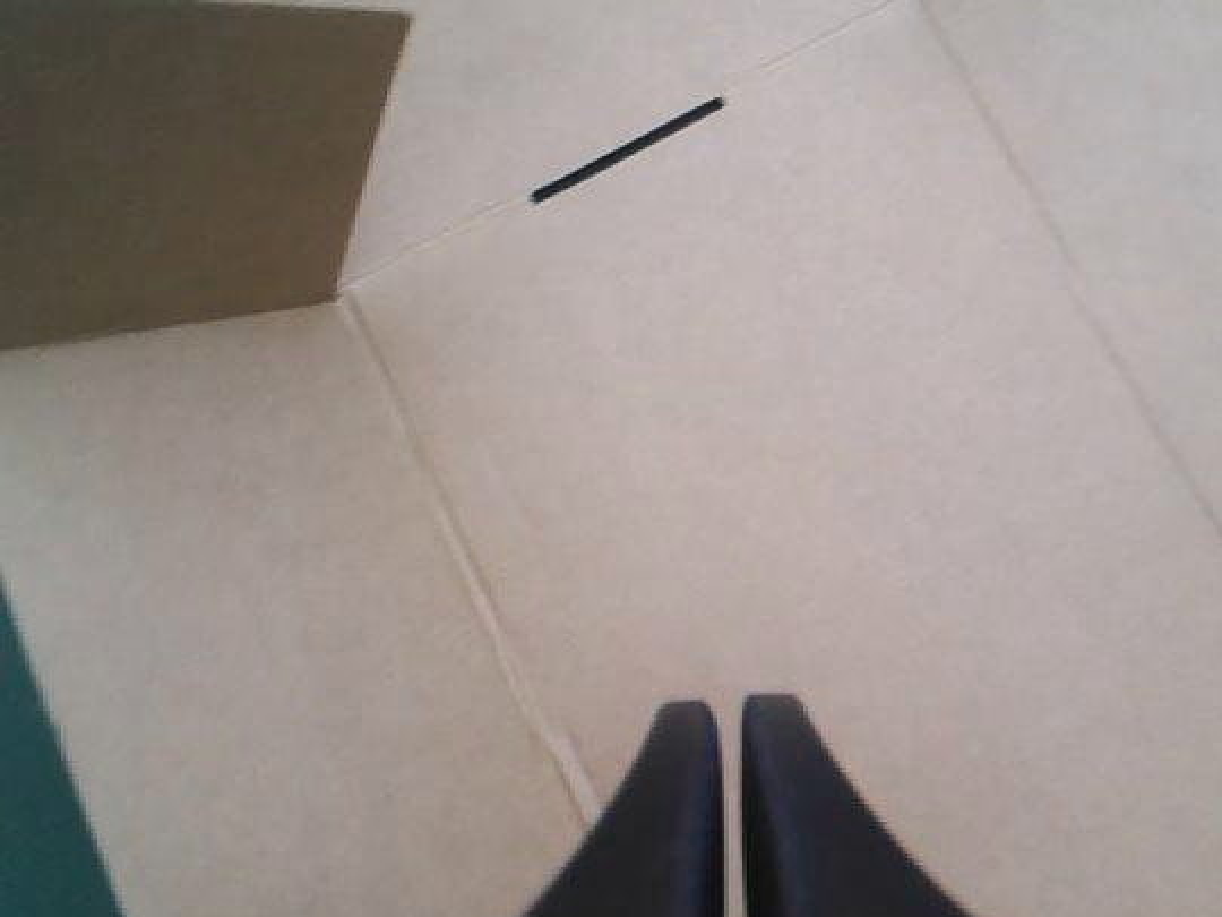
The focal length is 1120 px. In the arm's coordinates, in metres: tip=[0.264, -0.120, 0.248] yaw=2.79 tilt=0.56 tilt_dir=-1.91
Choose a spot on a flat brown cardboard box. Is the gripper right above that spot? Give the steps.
Flat brown cardboard box: at (906, 451)
Where the gripper would land: (733, 742)
Error right in the picture ≈ 0.049 m
Error up in the picture ≈ 0.075 m
Picture right, in the arm's axes = (cos(yaw), sin(yaw)) = (cos(2.79), sin(2.79)) = (-0.939, 0.344)
Picture up, in the arm's axes = (-sin(yaw), cos(yaw)) = (-0.344, -0.939)
Move = error right × picture right + error up × picture up = 0.049 × (-0.939, 0.344) + 0.075 × (-0.344, -0.939) = (-0.072, -0.054) m
Target = tip + move = (0.264, -0.120) + (-0.072, -0.054) = (0.192, -0.174) m
Length of the move = √((-0.072)² + (-0.054)²) = 0.090 m
Lined up (within 0.02 m)? 0.090 ≥ 0.02, so no
